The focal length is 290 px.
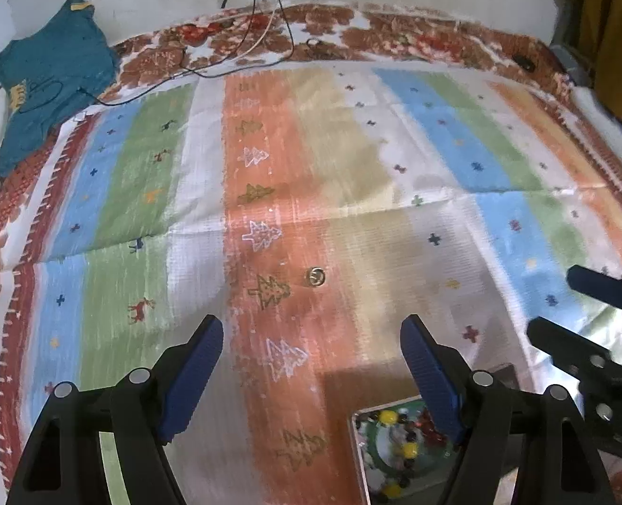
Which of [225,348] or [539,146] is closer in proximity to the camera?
[225,348]

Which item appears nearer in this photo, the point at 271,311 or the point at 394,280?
the point at 271,311

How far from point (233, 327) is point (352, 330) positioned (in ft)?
0.360

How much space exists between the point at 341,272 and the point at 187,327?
162mm

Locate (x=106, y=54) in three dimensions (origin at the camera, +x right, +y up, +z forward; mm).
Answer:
(-579, 555, 519)

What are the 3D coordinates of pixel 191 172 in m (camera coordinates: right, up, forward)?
(-0.162, 0.108, 0.360)

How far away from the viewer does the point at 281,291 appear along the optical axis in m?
0.279

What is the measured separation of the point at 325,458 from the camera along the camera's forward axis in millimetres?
197

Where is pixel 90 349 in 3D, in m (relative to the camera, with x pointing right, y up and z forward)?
(-0.234, -0.105, 0.231)

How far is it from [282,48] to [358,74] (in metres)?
0.216

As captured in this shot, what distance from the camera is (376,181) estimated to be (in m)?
0.355

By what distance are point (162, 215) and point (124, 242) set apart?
58 mm

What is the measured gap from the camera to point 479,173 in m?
0.377

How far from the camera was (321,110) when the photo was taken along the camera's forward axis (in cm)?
43.8

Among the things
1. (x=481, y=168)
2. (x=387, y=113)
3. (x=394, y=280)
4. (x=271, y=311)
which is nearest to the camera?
(x=271, y=311)

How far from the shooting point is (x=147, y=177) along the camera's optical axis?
35.6 cm

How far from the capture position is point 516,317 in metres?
0.261

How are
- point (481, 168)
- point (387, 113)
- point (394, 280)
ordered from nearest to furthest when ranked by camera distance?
1. point (394, 280)
2. point (481, 168)
3. point (387, 113)

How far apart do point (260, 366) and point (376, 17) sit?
926mm

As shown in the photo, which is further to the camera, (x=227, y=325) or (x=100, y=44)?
(x=100, y=44)

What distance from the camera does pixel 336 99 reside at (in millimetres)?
457

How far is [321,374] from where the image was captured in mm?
240

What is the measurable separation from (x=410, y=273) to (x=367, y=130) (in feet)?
0.797
